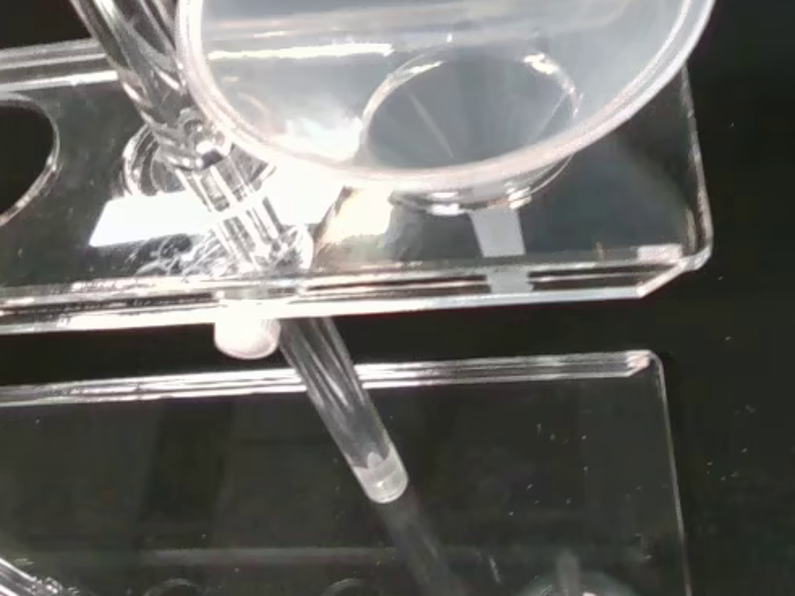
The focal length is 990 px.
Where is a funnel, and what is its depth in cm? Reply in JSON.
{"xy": [420, 29], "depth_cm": 21.2}
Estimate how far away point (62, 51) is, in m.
0.24
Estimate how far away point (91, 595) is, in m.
0.35
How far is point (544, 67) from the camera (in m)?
0.20
